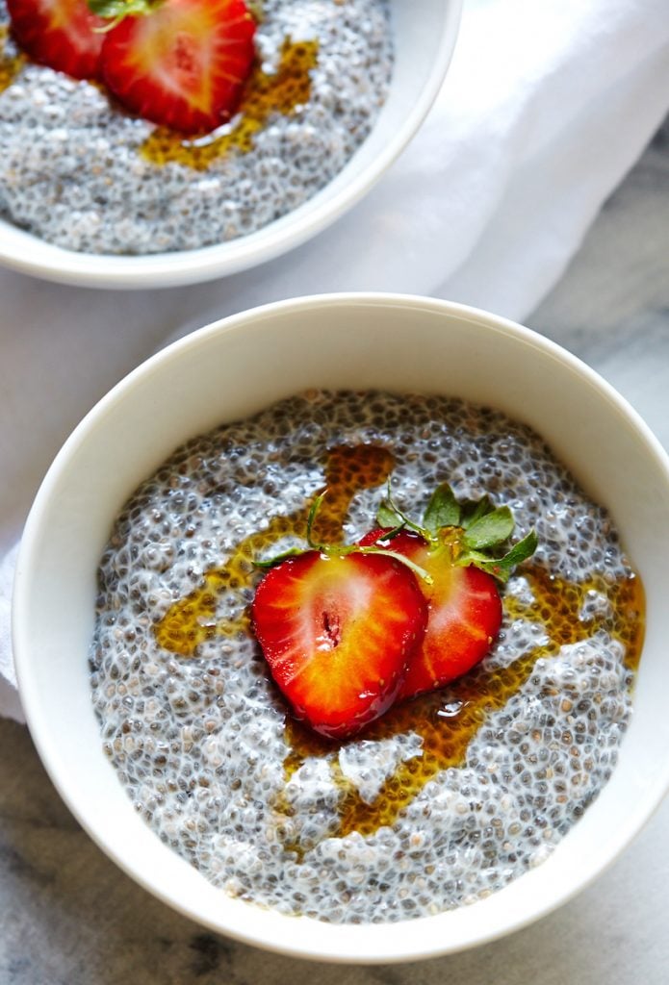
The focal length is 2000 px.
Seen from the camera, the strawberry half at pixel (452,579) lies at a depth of 0.381 metres.
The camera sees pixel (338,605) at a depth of 0.378 metres.
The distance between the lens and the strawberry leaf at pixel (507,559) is 0.378 metres.
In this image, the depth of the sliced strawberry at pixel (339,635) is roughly 0.377 metres.
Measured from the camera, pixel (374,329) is 0.390 metres away.
